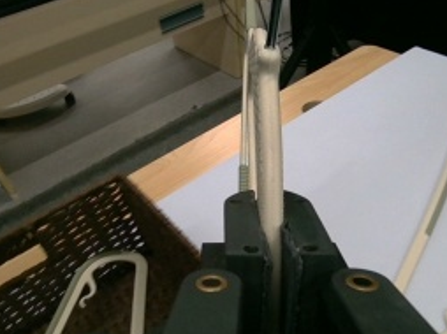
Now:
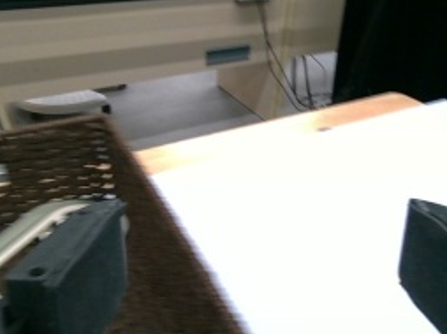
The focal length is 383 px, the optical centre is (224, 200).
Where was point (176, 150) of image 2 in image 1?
[175, 160]
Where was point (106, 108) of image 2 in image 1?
[69, 97]
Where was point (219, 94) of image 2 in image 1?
[179, 56]
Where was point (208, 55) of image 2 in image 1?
[162, 23]
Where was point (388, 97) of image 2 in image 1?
[359, 51]
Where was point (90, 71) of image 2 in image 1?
[47, 68]
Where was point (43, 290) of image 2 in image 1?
on the gripper
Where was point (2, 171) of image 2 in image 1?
[41, 248]
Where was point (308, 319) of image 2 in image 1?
hidden
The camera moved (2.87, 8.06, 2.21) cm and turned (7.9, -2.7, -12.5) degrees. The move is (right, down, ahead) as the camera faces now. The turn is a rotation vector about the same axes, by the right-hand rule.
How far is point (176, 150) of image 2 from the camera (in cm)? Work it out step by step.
Same point in image 1: (175, 160)
Lens distortion: small
With the camera's turn undone = (175, 160) rotated by (-7.9, 2.7, 12.5) degrees = (197, 205)
Disparity in y = 205 - 150 = 55 px
Pixels from centre = 205 - 200 = 5 px
Depth = (focal length × move down - pixels from centre × move ahead) / disparity = (383 × 8.06 - 5 × 2.21) / 55 = (3086.98 - 11.05) / 55 = 3075.93 / 55 = 55.9 cm
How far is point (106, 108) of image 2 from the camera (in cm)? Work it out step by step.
Same point in image 1: (69, 97)
Lens distortion: small
With the camera's turn undone = (69, 97) rotated by (-7.9, 2.7, 12.5) degrees = (113, 125)
Disparity in y = 125 - 108 = 17 px
Pixels from centre = 125 - 200 = -75 px
Depth = (focal length × move down - pixels from centre × move ahead) / disparity = (383 × 8.06 - (-75) × 2.21) / 17 = (3086.98 - (-165.75)) / 17 = 3252.73 / 17 = 191.3 cm
